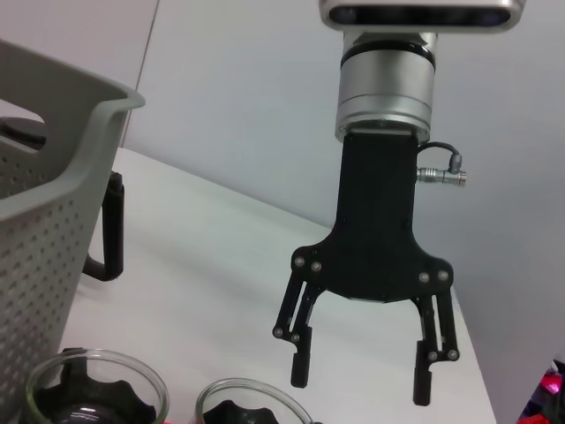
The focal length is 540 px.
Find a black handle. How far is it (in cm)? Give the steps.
Location: (107, 271)
Edge pixels: (99, 280), (124, 196)
Size in the image = sqrt((124 - 99)^2 + (280 - 196)^2) = 88 px
Actual size: about 7.4 cm
Distance from the camera = focal length * actual size / size in the image = 540 * 7.4 / 88 = 45.4 cm
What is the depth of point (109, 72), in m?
0.883
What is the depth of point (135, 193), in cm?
70.9
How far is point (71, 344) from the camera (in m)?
0.389
